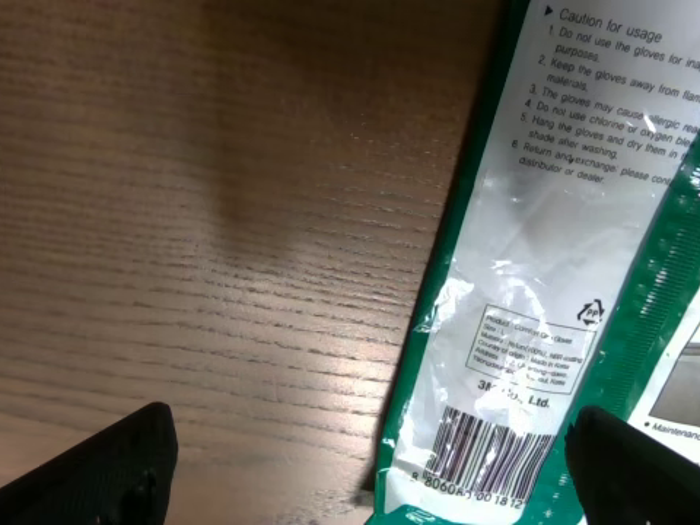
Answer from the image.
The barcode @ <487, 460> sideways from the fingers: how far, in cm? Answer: 3.9 centimeters right
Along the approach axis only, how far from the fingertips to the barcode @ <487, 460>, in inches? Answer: 1.5 inches
